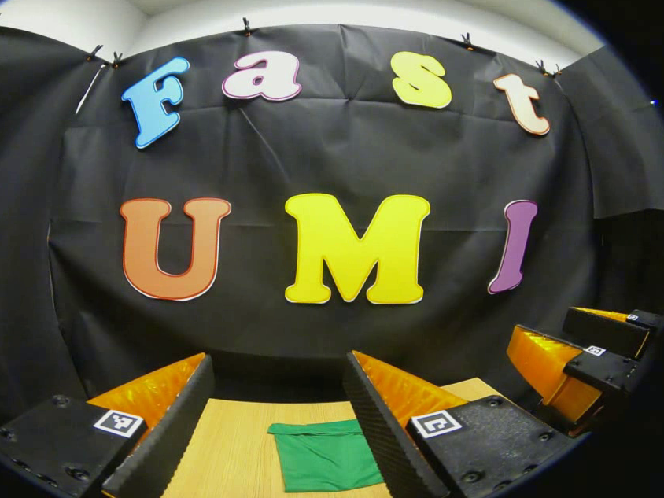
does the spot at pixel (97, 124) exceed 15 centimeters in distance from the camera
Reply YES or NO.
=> YES
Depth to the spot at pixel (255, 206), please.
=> Maybe 41.6 centimeters.
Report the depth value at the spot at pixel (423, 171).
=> Looks like 44.9 centimeters.
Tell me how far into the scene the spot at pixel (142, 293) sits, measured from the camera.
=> About 36.8 centimeters from the camera.
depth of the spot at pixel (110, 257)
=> I'd estimate 34.4 centimeters.
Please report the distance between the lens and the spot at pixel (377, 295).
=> Around 47.1 centimeters.
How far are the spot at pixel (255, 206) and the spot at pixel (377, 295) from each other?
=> roughly 29.3 centimeters
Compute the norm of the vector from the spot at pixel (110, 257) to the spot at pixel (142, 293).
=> Estimated: 10.6 centimeters.
